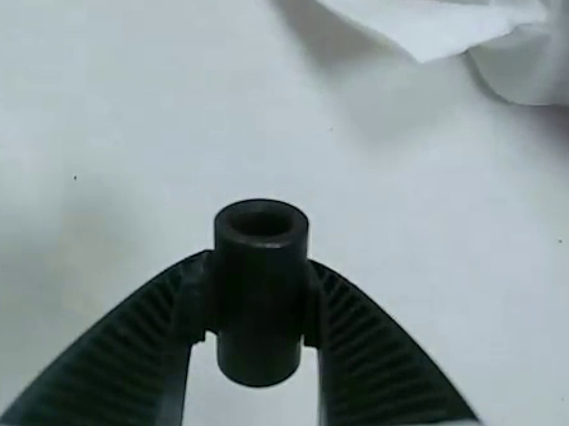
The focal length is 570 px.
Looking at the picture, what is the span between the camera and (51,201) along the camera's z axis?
185mm

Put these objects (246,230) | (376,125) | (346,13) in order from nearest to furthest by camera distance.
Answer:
(246,230)
(346,13)
(376,125)

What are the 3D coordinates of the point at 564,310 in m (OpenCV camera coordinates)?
(0.102, 0.035, 0.212)

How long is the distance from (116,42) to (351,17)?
0.248ft

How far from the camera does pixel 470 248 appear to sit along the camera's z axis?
0.672 ft

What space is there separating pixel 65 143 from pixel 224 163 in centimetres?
5.1

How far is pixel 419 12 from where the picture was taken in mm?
174

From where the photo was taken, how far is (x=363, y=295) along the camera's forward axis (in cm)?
12.2

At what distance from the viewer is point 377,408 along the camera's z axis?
0.292 ft

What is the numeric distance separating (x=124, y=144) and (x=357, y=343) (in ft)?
0.375

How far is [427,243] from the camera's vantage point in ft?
0.665

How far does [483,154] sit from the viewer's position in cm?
20.2

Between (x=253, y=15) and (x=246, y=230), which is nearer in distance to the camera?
(x=246, y=230)

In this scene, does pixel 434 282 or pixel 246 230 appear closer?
pixel 246 230

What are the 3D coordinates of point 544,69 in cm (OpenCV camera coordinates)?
(8.1, -4.5, 18.0)

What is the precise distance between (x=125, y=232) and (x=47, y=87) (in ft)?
0.172

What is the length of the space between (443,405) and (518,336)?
0.135 m

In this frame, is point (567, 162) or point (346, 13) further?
point (567, 162)

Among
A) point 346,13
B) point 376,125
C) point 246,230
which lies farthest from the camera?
point 376,125

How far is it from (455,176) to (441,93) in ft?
0.096

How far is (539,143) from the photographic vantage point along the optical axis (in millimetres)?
204

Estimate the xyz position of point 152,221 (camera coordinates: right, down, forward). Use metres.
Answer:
(-0.044, 0.003, 0.190)

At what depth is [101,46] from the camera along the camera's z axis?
183 millimetres
